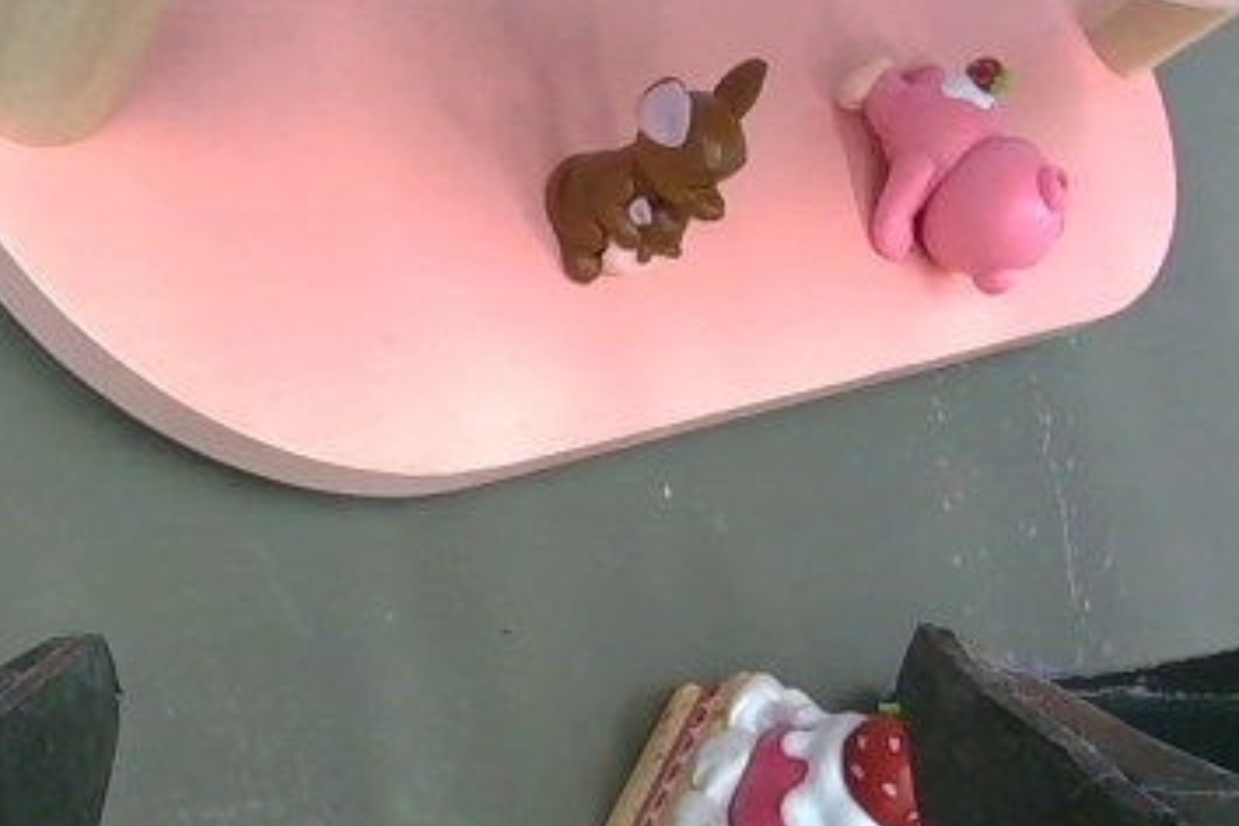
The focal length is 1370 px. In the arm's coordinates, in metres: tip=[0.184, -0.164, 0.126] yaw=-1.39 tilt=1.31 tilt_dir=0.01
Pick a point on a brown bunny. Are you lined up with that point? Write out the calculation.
Brown bunny: at (635, 194)
Spot straight below the gripper: (164, 814)
Error right in the image ≈ 0.068 m
Error up in the image ≈ 0.121 m
Image right, in the arm's axes = (cos(yaw), sin(yaw)) = (cos(-1.39), sin(-1.39)) = (0.180, -0.984)
Image up, in the arm's axes = (-sin(yaw), cos(yaw)) = (0.984, 0.180)
Move = error right × image right + error up × image up = 0.068 × (0.180, -0.984) + 0.121 × (0.984, 0.180) = (0.131, -0.045) m
Goal = tip + move = (0.184, -0.164) + (0.131, -0.045) = (0.315, -0.209) m
Length of the move = √(0.131² + (-0.045)²) = 0.139 m
Lined up (within 0.02 m)? 0.139 ≥ 0.02, so no
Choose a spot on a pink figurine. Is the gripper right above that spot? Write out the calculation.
Pink figurine: at (971, 190)
Spot straight below the gripper: (164, 814)
Error right in the image ≈ 0.169 m
Error up in the image ≈ 0.156 m
Image right, in the arm's axes = (cos(yaw), sin(yaw)) = (cos(-1.39), sin(-1.39)) = (0.180, -0.984)
Image up, in the arm's axes = (-sin(yaw), cos(yaw)) = (0.984, 0.180)
Move = error right × image right + error up × image up = 0.169 × (0.180, -0.984) + 0.156 × (0.984, 0.180) = (0.184, -0.138) m
Goal = tip + move = (0.184, -0.164) + (0.184, -0.138) = (0.368, -0.302) m
Length of the move = √(0.184² + (-0.138)²) = 0.230 m
Lined up (within 0.02 m)? 0.230 ≥ 0.02, so no
